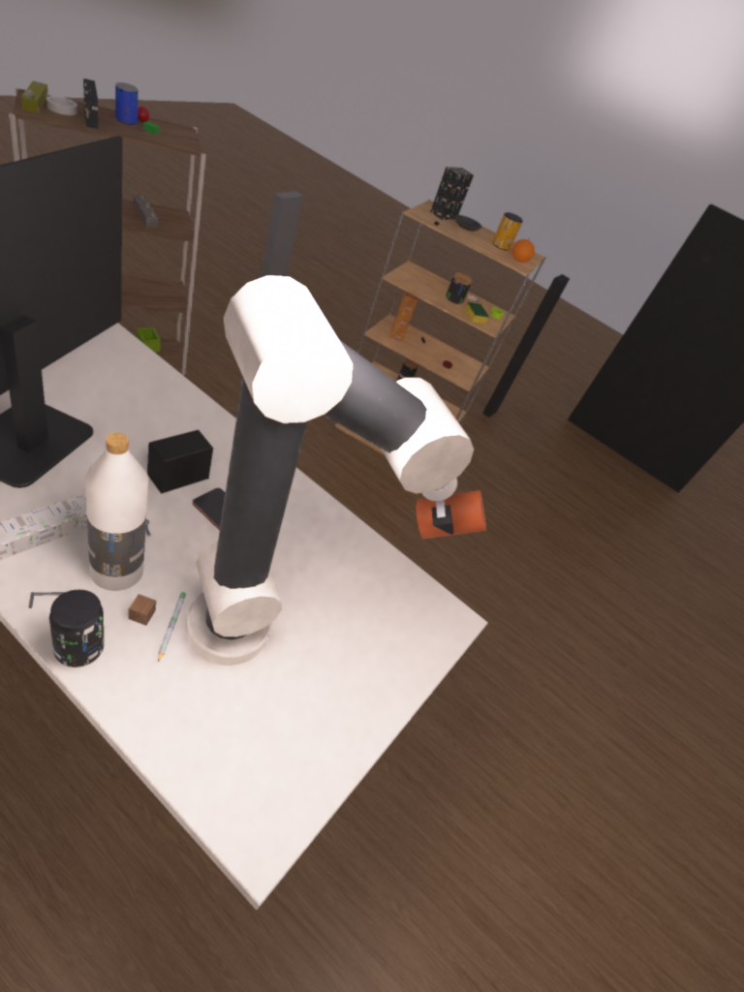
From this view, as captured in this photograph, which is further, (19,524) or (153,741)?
(19,524)

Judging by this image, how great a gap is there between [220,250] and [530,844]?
11.599ft

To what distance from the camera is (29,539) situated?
1.024 metres

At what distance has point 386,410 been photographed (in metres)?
0.719

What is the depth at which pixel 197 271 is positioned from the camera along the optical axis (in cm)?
347.8

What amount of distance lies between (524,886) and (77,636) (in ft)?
4.806

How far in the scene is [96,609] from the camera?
87.5cm

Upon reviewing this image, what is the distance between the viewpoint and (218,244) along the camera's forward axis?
12.436ft

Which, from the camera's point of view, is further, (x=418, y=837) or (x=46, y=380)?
(x=418, y=837)

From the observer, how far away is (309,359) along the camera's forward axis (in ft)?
1.972

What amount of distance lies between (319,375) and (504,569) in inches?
80.11

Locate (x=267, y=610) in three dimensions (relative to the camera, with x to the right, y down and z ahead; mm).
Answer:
(-163, 179, 935)

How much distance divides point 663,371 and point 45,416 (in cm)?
293.5

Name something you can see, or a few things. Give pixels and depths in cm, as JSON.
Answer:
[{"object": "mug", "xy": [461, 514], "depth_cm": 101.9}, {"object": "monitor", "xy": [53, 290], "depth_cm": 107.9}]

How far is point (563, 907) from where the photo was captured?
165.7 centimetres

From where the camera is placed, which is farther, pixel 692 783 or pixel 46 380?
pixel 692 783

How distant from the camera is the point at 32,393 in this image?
1.106 meters

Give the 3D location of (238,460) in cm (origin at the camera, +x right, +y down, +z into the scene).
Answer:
(-16.3, -4.3, 73.0)
